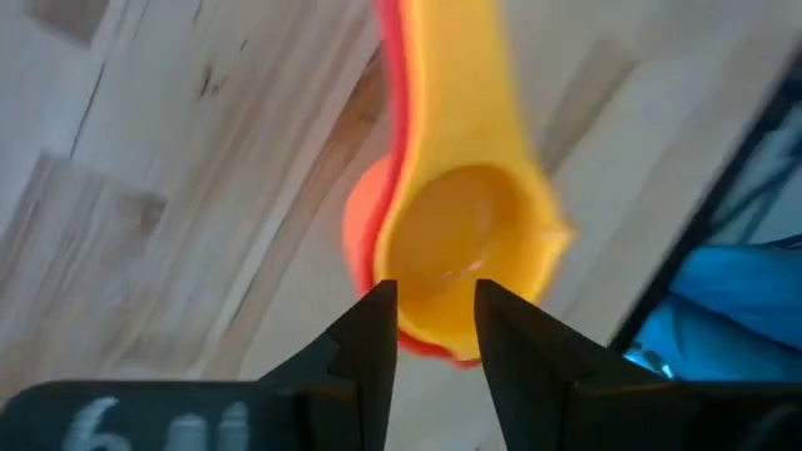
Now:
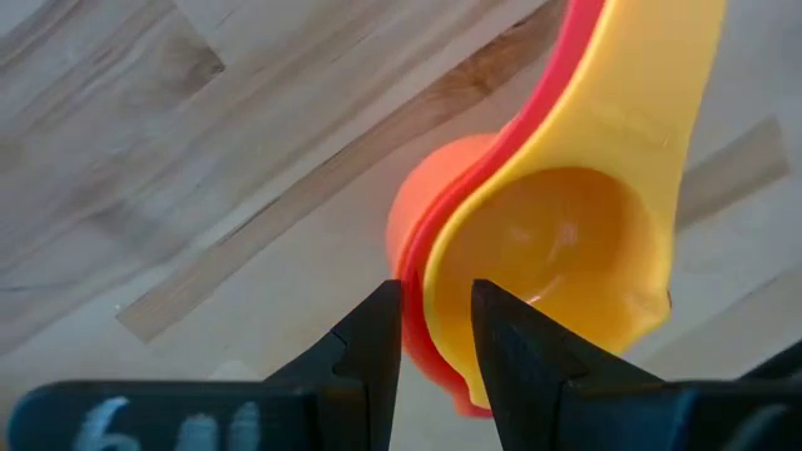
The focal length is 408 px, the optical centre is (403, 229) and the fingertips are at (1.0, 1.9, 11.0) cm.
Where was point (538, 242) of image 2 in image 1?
[460, 222]
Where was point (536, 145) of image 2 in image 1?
[417, 165]
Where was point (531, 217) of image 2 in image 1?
[447, 209]
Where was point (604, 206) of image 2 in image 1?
[490, 181]
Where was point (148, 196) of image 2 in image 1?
[157, 321]
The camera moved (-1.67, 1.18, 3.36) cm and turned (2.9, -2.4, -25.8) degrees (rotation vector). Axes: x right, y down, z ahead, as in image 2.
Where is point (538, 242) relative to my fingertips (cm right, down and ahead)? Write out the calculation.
Same point in image 1: (460, 222)
Lens distortion: small
With the camera's turn undone = (460, 222) rotated by (-2.9, 2.4, 25.8) degrees = (470, 272)
Parallax in x = 470 - 538 = -68 px
Pixels from centre = 470 - 403 = 67 px
Depth = (focal length * move right - pixels from centre * move ahead) / parallax = (408 * (-1.67) - 67 * 3.36) / (-68) = (-681.36 - 225.12) / (-68) = -906.48 / (-68) = 13.3 cm
Right of the camera = (x - centre x) * depth / focal length = (538 - 403) * 13.3 / 408 = 4.4 cm
Down from the camera = (y - centre y) * depth / focal length = (242 - 229) * 13.3 / 408 = 0.4 cm
Offset = (right, down, depth) - fingertips = (4.4, 0.4, 13.3) - (1.0, 1.9, 11.0) = (3.4, -1.5, 2.3) cm
Between the fingers? no
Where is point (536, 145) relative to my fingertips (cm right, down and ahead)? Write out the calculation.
Same point in image 1: (417, 165)
Lens distortion: small
With the camera's turn undone = (417, 165) rotated by (-2.9, 2.4, 25.8) degrees = (455, 201)
Parallax in x = 455 - 536 = -81 px
Pixels from centre = 455 - 403 = 52 px
Depth = (focal length * move right - pixels from centre * move ahead) / parallax = (408 * (-1.67) - 52 * 3.36) / (-81) = (-681.36 - 174.72) / (-81) = -856.08 / (-81) = 10.6 cm
Right of the camera = (x - centre x) * depth / focal length = (536 - 403) * 10.6 / 408 = 3.5 cm
Down from the camera = (y - centre y) * depth / focal length = (145 - 229) * 10.6 / 408 = -2.2 cm
Offset = (right, down, depth) - fingertips = (3.5, -2.2, 10.6) - (1.0, 1.9, 11.0) = (2.5, -4.1, -0.4) cm
Between the fingers? no
